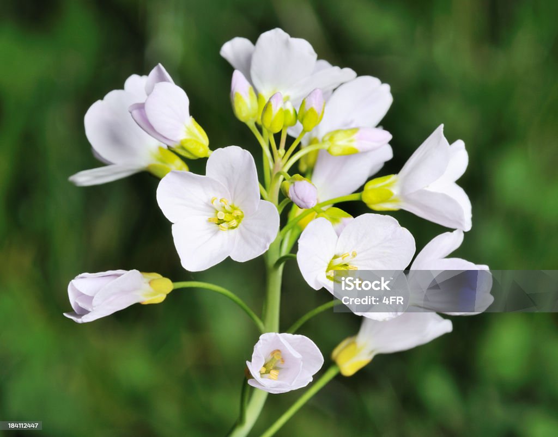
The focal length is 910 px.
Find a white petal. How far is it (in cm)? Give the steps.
Position in the image: (401, 331)
Opposite edges: (356, 339), (450, 324)
Apparent size = √((450 − 356)² + (339 − 324)²) = 95 px
True size ≈ 1.3 cm
Distance from the camera = focal length × true size / apparent size = 910 × 1.3 / 95 = 12.5 cm
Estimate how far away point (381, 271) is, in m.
0.108
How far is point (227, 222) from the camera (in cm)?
11.0
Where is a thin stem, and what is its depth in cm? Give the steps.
Position in the image: (224, 293)
Opposite edges: (175, 282), (262, 322)
Apparent size = √((262 − 175)² + (322 − 282)²) = 96 px
True size ≈ 1.2 cm
Distance from the camera = focal length × true size / apparent size = 910 × 1.2 / 96 = 11.4 cm
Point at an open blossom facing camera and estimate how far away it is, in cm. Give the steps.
Position in the image: (282, 66)
Opposite edges: (221, 50), (352, 78)
Apparent size = √((352 − 221)² + (78 − 50)²) = 134 px
True size ≈ 1.8 cm
Distance from the camera = focal length × true size / apparent size = 910 × 1.8 / 134 = 12.2 cm
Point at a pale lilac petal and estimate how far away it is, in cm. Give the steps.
Position in the image: (102, 174)
Opposite edges: (68, 180), (143, 167)
Apparent size = √((143 − 68)² + (180 − 167)²) = 76 px
True size ≈ 1.0 cm
Distance from the camera = focal length × true size / apparent size = 910 × 1.0 / 76 = 12.0 cm
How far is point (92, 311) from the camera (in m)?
0.104
